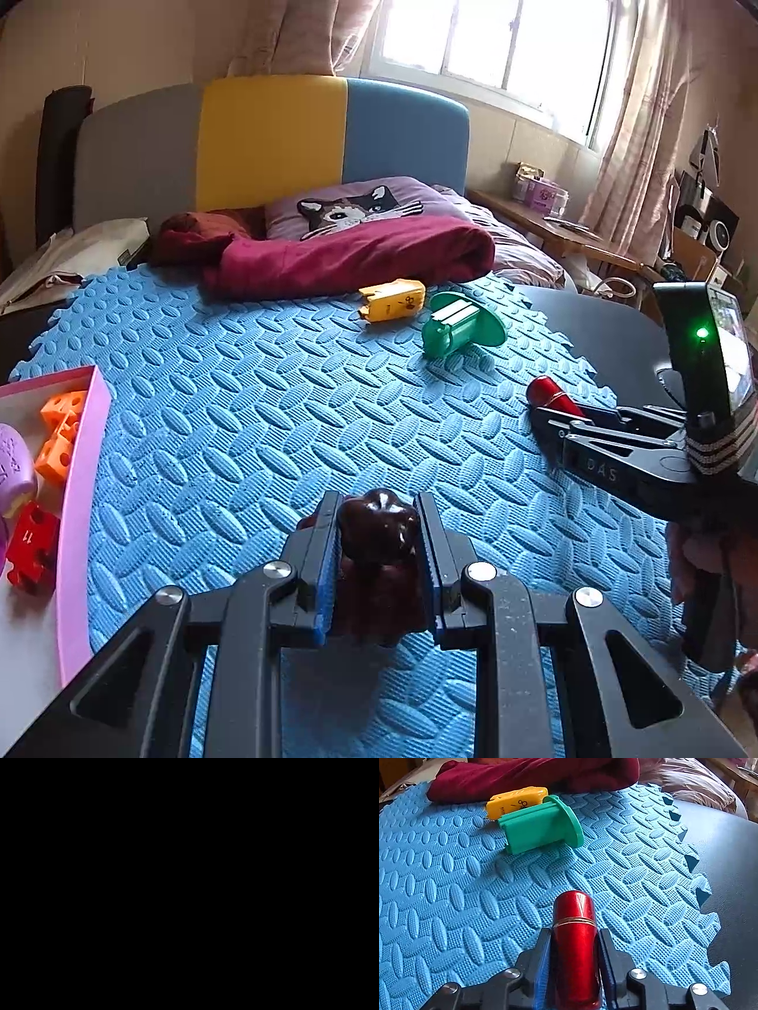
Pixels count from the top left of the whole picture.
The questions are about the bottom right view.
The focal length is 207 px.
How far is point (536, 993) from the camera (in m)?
0.070
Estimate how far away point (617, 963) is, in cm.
8.7
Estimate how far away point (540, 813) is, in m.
0.163
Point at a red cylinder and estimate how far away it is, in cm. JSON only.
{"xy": [576, 947], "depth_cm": 10.0}
